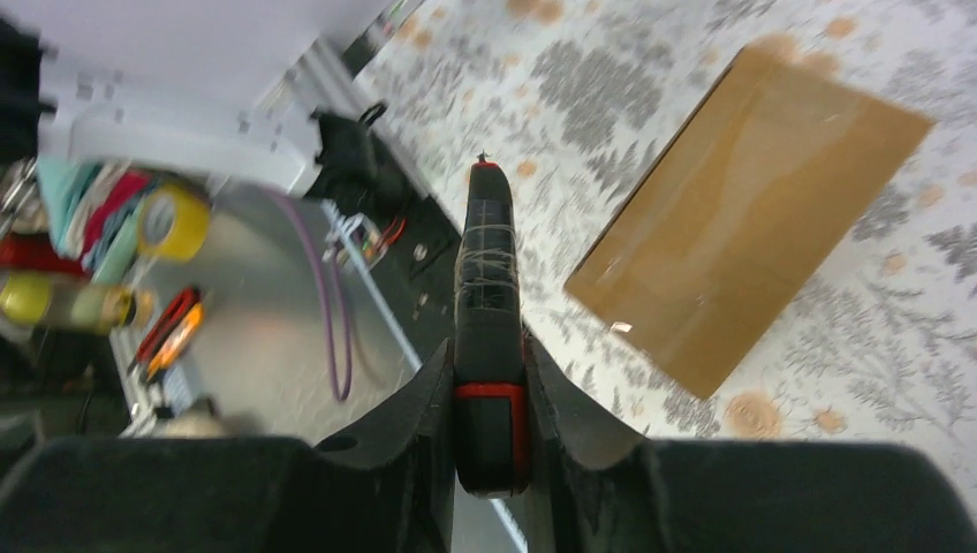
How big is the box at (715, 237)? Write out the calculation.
True size ≈ 18.9 cm
Opposite edges: (631, 343), (839, 85)
Size in the image = sqrt((839 - 631)^2 + (343 - 85)^2) = 331 px
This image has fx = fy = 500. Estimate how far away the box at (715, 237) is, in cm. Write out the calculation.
Depth = focal length * true size / size in the image = 500 * 18.9 / 331 = 28.5 cm
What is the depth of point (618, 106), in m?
0.506
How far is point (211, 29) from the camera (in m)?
0.642
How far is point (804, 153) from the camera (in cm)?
28.3
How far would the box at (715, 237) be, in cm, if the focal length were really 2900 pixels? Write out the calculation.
Depth = focal length * true size / size in the image = 2900 * 18.9 / 331 = 165.6 cm
